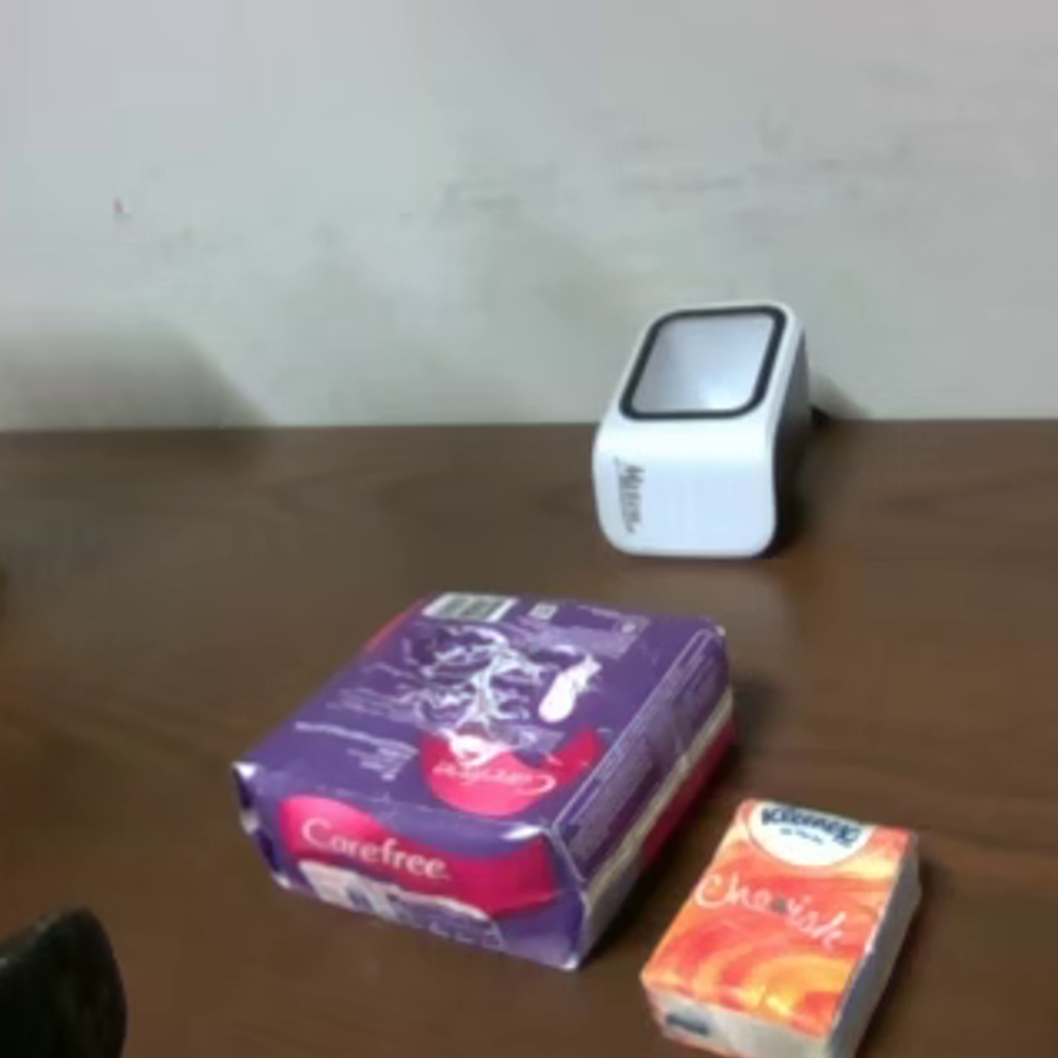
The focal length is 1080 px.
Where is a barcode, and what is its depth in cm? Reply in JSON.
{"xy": [457, 603], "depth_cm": 39.8}
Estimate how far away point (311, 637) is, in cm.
51.3
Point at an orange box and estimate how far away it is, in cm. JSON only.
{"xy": [766, 969], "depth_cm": 27.0}
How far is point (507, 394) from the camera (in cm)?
71.6
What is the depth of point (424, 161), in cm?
64.5
